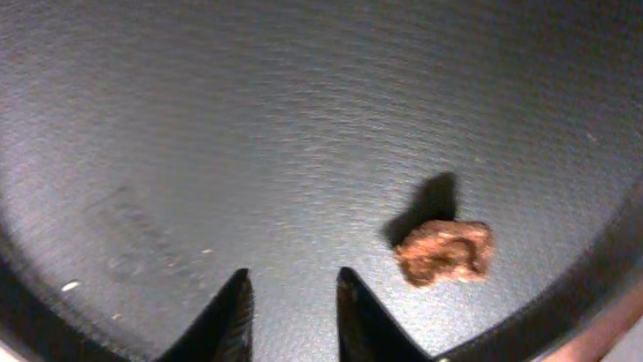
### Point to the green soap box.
Not in the image

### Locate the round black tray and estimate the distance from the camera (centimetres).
column 218, row 98, 15.4 cm

